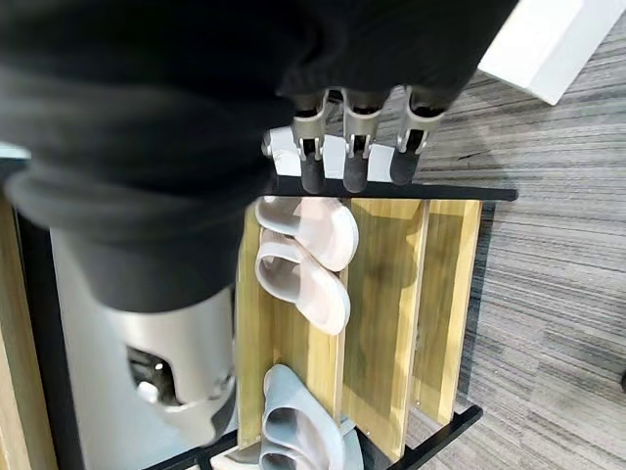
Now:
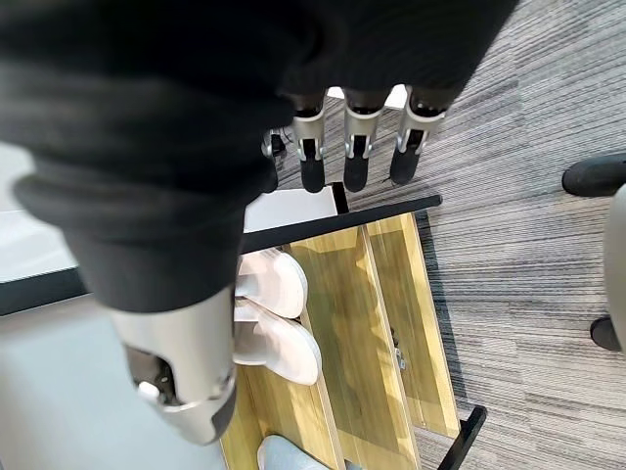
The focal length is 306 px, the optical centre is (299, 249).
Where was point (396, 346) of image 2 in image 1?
[417, 326]
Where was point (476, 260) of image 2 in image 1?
[530, 270]
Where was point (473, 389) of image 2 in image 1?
[477, 389]
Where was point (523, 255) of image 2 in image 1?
[584, 279]
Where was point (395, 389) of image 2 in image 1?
[405, 363]
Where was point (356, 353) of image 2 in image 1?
[377, 321]
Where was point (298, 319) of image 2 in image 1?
[338, 274]
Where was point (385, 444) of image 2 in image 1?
[378, 407]
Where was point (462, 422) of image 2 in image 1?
[455, 414]
